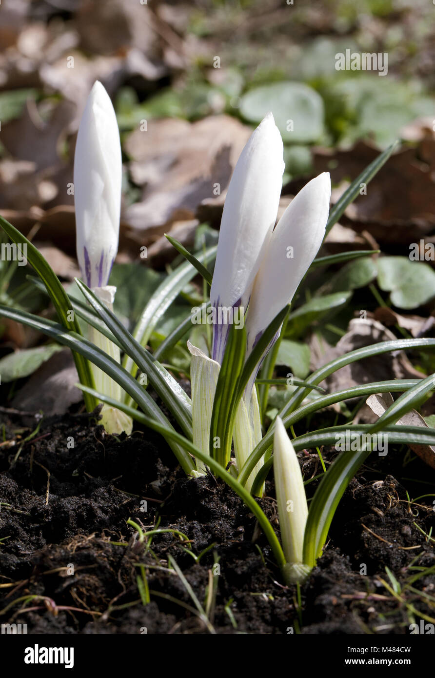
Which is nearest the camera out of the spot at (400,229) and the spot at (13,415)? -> spot at (13,415)
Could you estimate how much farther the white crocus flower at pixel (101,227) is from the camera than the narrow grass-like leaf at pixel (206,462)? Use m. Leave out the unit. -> 0.06
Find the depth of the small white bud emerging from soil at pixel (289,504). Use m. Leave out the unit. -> 0.25
